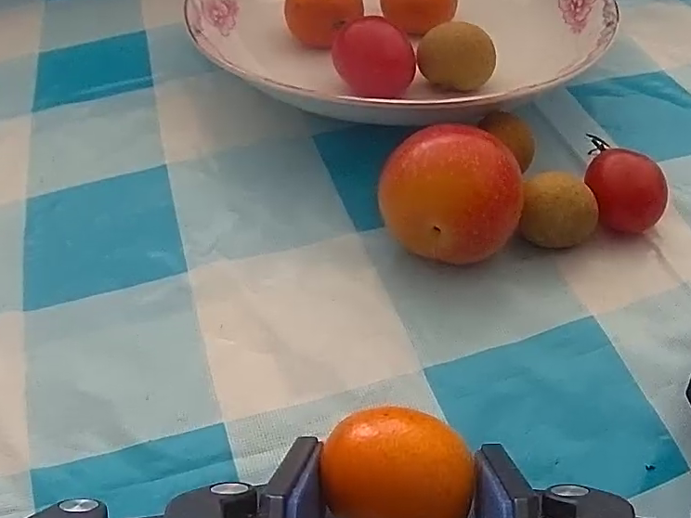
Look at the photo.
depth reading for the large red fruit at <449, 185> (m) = 0.20
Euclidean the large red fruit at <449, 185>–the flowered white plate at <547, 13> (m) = 0.16
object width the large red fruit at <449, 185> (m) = 0.04
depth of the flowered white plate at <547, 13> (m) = 0.30
